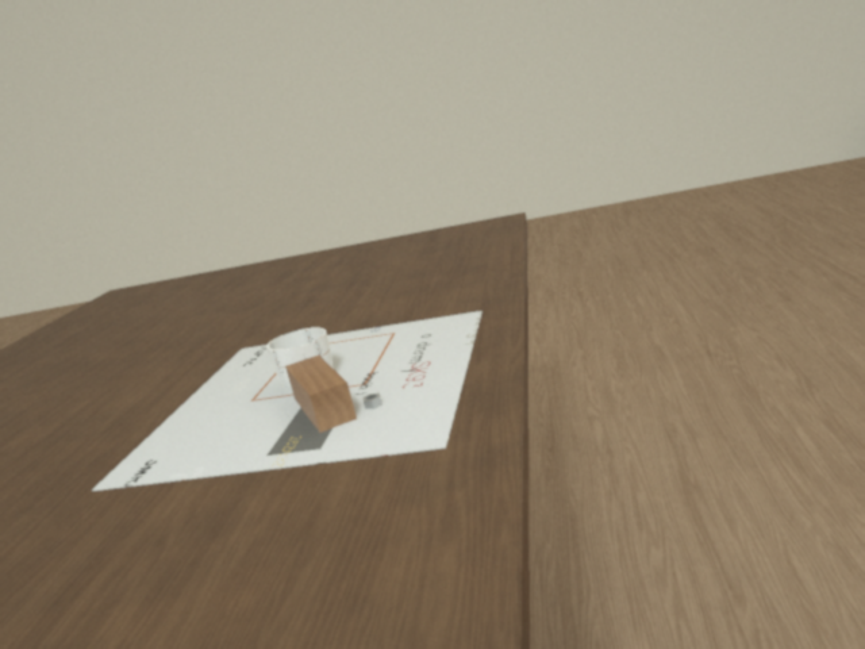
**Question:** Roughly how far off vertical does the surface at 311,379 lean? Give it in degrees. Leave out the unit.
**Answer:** 90

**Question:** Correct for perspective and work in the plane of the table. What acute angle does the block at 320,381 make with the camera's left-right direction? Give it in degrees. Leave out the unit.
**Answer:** 67

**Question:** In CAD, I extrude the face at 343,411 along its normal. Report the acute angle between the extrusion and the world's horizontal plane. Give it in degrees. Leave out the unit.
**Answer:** 0

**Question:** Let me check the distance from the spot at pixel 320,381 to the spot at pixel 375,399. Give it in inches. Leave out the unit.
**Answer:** 2.0

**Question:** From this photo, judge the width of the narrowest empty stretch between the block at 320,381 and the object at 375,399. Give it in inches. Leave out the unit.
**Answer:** 0.5

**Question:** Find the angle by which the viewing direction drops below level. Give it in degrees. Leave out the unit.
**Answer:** 17

